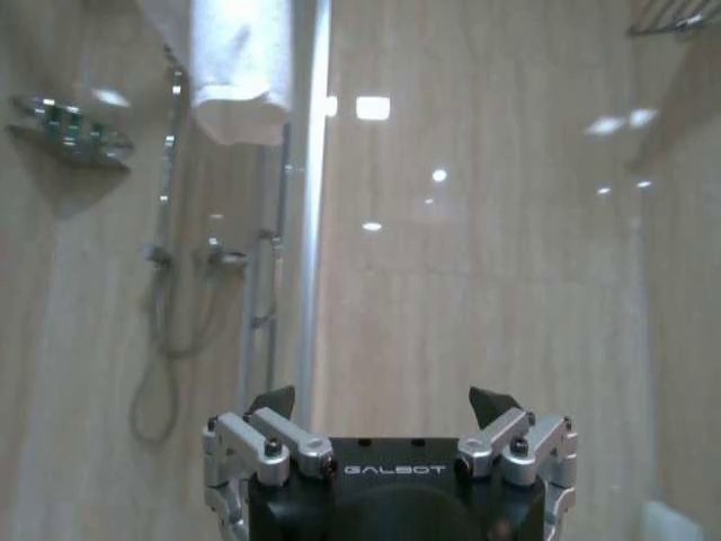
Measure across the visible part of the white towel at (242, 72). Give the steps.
Real size ≈ 13.1 cm
Edge pixels: (190, 72), (291, 72)
Size in the image = 291 - 190 = 101 px
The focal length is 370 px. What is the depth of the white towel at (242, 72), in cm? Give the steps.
Distance from the camera = focal length × real size / size in the image = 370 × 13.1 / 101 = 48.0 cm
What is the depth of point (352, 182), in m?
1.211
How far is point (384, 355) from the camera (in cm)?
113.4
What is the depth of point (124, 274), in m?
1.175
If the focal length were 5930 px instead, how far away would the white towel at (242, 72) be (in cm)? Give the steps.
Distance from the camera = focal length × real size / size in the image = 5930 × 13.1 / 101 = 769.1 cm
